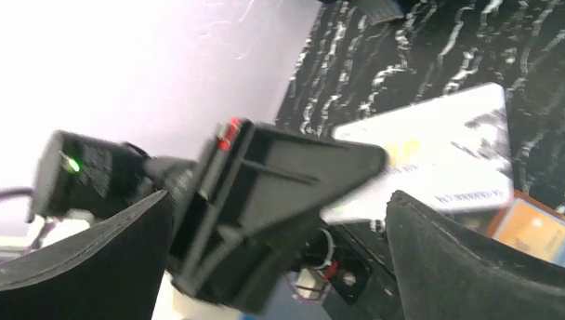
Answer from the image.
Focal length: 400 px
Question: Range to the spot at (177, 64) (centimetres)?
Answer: ~74.4 centimetres

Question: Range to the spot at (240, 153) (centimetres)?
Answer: ~22.7 centimetres

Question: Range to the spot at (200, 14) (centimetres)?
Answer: ~72.1 centimetres

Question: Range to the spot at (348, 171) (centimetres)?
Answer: ~19.1 centimetres

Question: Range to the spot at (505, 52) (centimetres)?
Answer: ~47.5 centimetres

